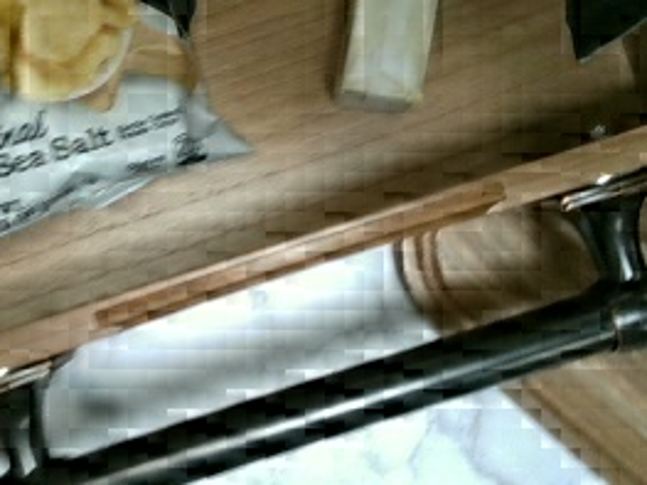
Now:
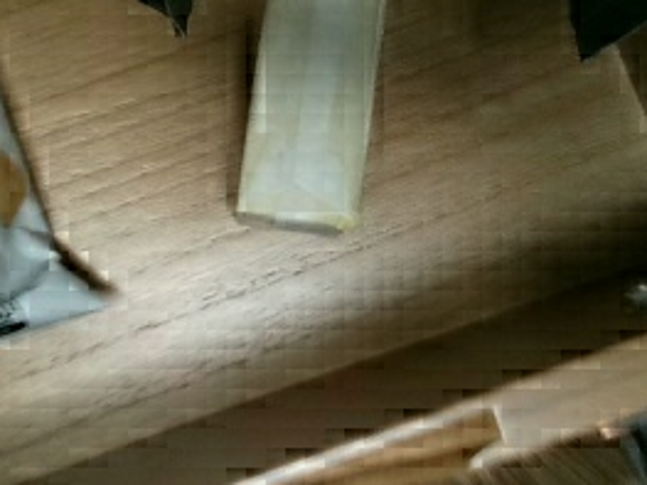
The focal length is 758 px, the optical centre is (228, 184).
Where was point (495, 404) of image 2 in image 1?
[503, 178]
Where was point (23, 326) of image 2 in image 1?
[204, 158]
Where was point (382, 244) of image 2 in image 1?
[433, 120]
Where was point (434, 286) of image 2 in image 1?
[467, 149]
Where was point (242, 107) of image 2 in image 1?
[340, 24]
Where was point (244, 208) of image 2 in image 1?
[347, 86]
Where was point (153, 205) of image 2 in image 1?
[277, 90]
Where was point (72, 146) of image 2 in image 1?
[223, 49]
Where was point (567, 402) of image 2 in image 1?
[545, 179]
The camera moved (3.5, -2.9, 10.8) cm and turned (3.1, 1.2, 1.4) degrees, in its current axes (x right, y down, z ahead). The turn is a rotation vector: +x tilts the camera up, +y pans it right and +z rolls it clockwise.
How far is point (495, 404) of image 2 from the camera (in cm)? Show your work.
Same point in image 1: (503, 178)
Lens distortion: small
Corrected for the turn = (503, 178) rotated by (-3.1, -1.2, -1.4) degrees = (486, 212)
Disparity in y = 212 - 404 = -192 px
Pixels from centre = 212 - 184 = 28 px
Depth = (focal length × move down - pixels from centre × move ahead) / disparity = (758 × (-2.9) - 28 × 10.8) / (-192) = (-2198.2 - 302.4) / (-192) = -2500.6 / (-192) = 13.0 cm
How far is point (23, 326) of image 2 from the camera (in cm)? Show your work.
Same point in image 1: (204, 158)
Lens distortion: small
Corrected for the turn = (204, 158) rotated by (-3.1, -1.2, -1.4) degrees = (188, 200)
Disparity in x = 188 - 23 = 165 px
Pixels from centre = 188 - 228 = -40 px
Depth = (focal length × move right - pixels from centre × move ahead) / disparity = (758 × 3.5 - (-40) × 10.8) / 165 = (2653 - (-432)) / 165 = 3085 / 165 = 18.7 cm
